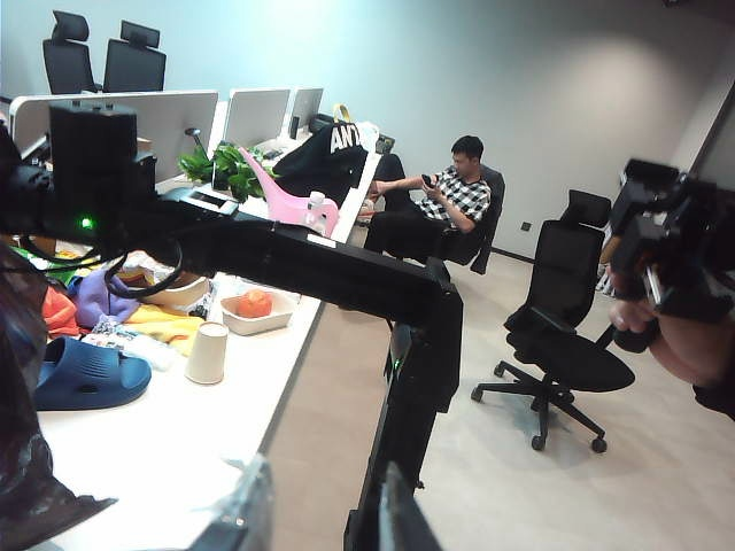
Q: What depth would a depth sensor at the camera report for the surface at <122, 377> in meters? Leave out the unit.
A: 0.9
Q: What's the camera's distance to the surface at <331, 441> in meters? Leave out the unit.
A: 2.1
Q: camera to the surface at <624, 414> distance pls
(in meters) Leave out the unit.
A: 3.0
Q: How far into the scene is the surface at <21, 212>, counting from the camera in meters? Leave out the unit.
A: 0.4
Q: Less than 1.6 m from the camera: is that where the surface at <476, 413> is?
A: no
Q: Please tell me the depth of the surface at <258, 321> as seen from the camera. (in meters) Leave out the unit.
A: 1.2
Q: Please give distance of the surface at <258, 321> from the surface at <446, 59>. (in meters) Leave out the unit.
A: 4.2
